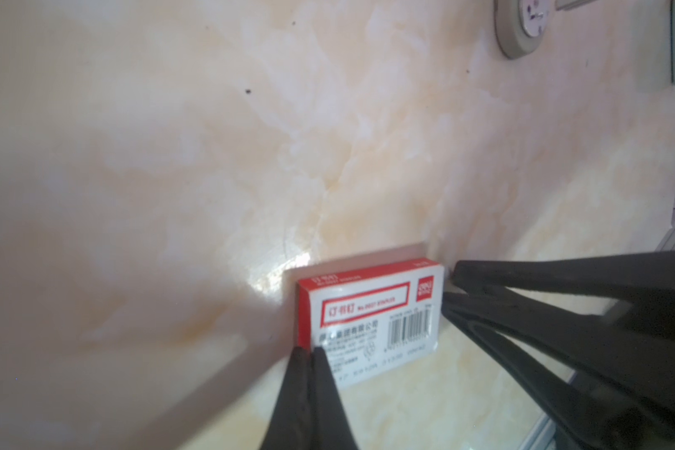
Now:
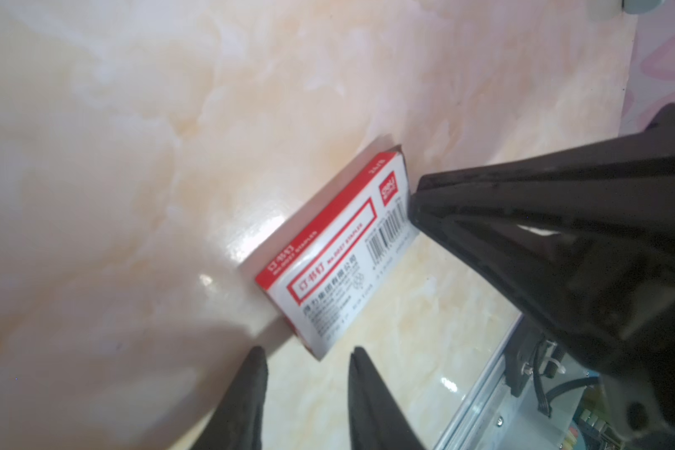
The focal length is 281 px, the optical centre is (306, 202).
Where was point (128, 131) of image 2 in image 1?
[300, 186]
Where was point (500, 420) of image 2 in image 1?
out of view
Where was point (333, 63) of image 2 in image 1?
[425, 139]
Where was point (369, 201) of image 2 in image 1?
moved
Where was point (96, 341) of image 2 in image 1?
[261, 331]
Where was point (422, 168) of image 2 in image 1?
[484, 222]
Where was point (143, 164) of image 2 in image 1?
[304, 208]
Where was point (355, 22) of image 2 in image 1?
[442, 109]
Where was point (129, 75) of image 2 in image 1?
[306, 150]
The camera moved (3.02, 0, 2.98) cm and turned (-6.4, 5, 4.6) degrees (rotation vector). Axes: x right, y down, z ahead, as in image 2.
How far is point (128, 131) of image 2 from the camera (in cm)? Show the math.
In image 1: (300, 186)
Lens distortion: small
Corrected for the turn = (300, 186) rotated by (6.4, -5, -4.6) degrees = (273, 156)
Parallax in x = 273 - 128 = 145 px
Pixels from centre = 273 - 306 = -33 px
Depth = (focal length * move right - pixels from centre * move ahead) / parallax = (281 * 3.02 - (-33) * 2.98) / 145 = (848.62 - (-98.34)) / 145 = 946.96 / 145 = 6.5 cm
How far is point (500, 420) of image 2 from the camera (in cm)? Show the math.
In image 1: out of view, so can't triangulate
Estimated depth ≈ 28.1 cm
